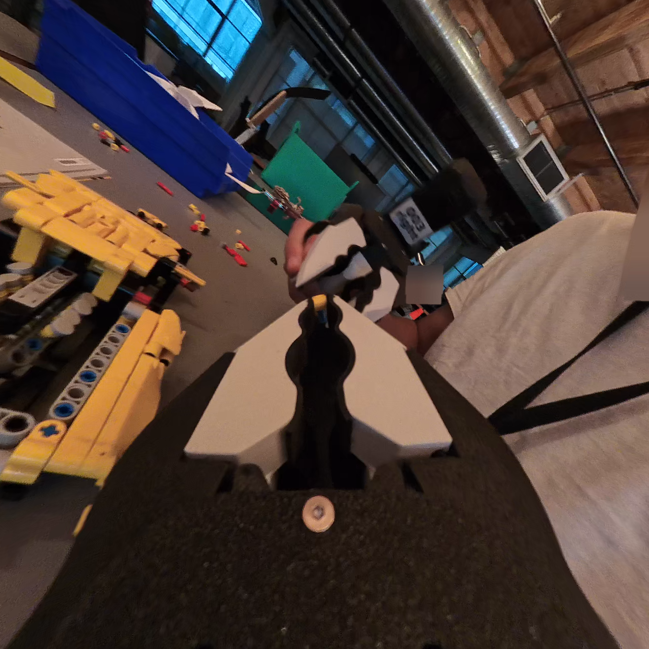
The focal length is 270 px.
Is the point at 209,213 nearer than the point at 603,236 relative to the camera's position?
No

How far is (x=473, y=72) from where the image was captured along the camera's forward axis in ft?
9.29

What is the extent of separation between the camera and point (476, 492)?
57 mm

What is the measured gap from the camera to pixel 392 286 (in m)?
0.23

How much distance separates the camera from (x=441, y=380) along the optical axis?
0.08 metres

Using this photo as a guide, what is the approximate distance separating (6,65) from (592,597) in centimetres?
76.0

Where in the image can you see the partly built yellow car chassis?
[91,281]

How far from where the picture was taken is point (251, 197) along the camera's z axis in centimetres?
80.9

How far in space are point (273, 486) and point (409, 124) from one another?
20.119ft

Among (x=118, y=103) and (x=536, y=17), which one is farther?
(x=536, y=17)

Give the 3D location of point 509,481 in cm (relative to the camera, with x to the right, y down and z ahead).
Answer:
(4.0, 3.4, 5.9)

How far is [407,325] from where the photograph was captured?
1.505 ft

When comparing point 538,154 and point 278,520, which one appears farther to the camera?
point 538,154

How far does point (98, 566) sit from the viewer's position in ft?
0.15

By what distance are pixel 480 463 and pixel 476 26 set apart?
489.3 cm

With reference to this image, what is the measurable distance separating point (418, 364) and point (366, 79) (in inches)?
253.75

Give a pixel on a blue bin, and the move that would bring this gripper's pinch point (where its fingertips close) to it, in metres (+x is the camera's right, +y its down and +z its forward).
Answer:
(133,105), offset (-0.291, -0.319, 0.262)

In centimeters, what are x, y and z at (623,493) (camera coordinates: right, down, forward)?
(20.6, 11.6, 18.7)

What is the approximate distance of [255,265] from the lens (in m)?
0.44
